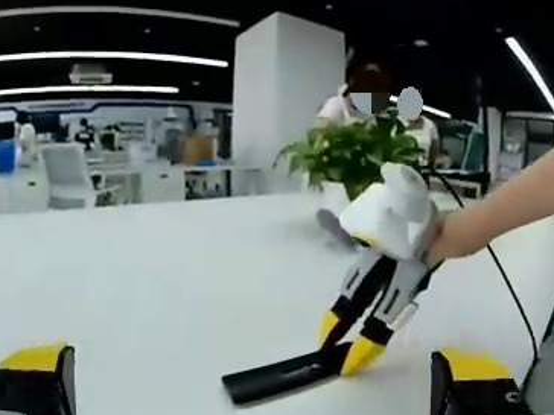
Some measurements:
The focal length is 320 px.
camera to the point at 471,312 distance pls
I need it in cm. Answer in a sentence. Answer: It's about 39.3 cm away.
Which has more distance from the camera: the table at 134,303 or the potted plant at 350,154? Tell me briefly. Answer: Probably the potted plant.
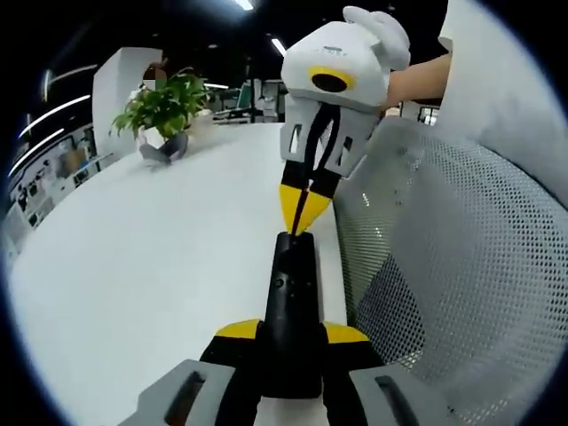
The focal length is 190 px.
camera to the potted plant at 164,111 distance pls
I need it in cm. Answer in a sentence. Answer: It's about 39.4 cm away.
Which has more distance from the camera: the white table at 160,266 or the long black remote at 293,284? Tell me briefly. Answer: Probably the white table.
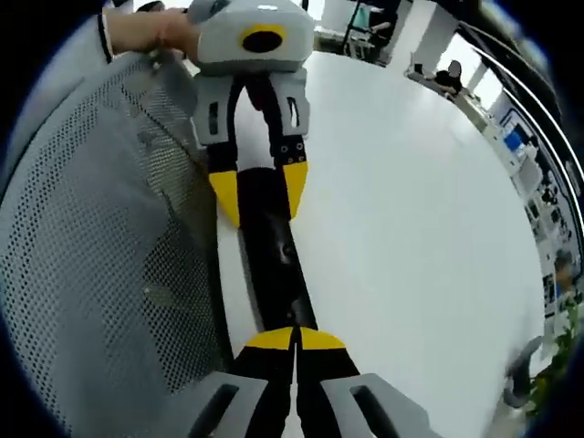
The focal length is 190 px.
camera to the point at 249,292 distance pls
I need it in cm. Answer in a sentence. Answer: It's about 14.0 cm away.
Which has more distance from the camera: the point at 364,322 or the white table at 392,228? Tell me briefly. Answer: Probably the white table at 392,228.
